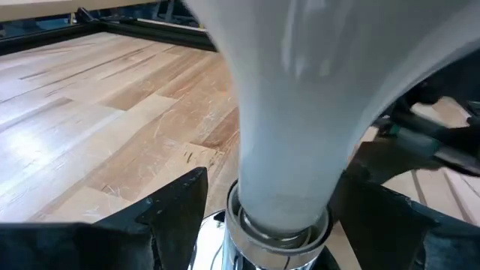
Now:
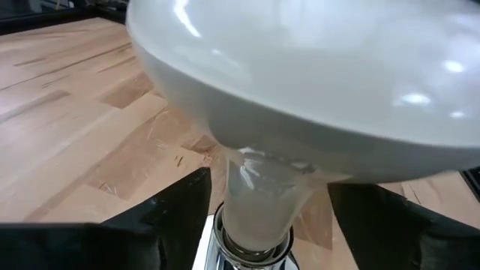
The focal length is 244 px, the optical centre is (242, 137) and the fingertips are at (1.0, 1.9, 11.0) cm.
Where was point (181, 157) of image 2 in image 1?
[190, 153]
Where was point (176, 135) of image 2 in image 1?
[185, 132]
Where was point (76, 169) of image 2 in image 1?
[77, 172]
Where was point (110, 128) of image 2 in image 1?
[114, 129]
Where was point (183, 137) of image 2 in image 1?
[192, 133]
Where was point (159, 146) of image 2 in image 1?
[166, 144]
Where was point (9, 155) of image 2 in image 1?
[8, 162]
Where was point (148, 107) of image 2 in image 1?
[153, 107]
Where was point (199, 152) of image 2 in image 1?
[210, 147]
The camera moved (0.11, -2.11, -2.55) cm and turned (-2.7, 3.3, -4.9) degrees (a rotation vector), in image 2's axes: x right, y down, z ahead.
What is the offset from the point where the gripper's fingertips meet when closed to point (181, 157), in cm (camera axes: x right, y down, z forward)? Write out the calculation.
Same point in image 1: (190, 153)
Lens distortion: small
Corrected for the turn = (190, 153) rotated by (2.7, -3.3, 4.9) degrees = (175, 136)
Shift in y = 136 - 157 = -21 px
Pixels from centre = 136 - 137 = -1 px
Depth = (focal length × move down - pixels from centre × move ahead) / shift = (244 × (-2.11) - (-1) × (-2.55)) / (-21) = (-514.84 - 2.55) / (-21) = -517.39 / (-21) = 24.6 cm
Right of the camera = (x - centre x) × depth / focal length = (181 - 242) × 24.6 / 244 = -6.2 cm
Down from the camera = (y - centre y) × depth / focal length = (157 - 137) × 24.6 / 244 = 2.0 cm
Offset = (right, down, depth) - fingertips = (-6.2, 2.0, 24.6) - (1.0, 1.9, 11.0) = (-7.2, 0.1, 13.6) cm
Would closing now pinch that exact spot? no
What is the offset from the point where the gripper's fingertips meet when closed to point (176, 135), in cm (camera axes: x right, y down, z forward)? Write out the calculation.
Same point in image 1: (185, 132)
Lens distortion: small
Corrected for the turn = (185, 132) rotated by (2.7, -3.3, 4.9) degrees = (171, 115)
Shift in y = 115 - 135 = -20 px
Pixels from centre = 115 - 137 = -22 px
Depth = (focal length × move down - pixels from centre × move ahead) / shift = (244 × (-2.11) - (-22) × (-2.55)) / (-20) = (-514.84 - 56.1) / (-20) = -570.94 / (-20) = 28.5 cm
Right of the camera = (x - centre x) × depth / focal length = (176 - 242) × 28.5 / 244 = -7.7 cm
Down from the camera = (y - centre y) × depth / focal length = (135 - 137) × 28.5 / 244 = -0.2 cm
Offset = (right, down, depth) - fingertips = (-7.7, -0.2, 28.5) - (1.0, 1.9, 11.0) = (-8.7, -2.1, 17.5) cm
Would closing now pinch that exact spot? no
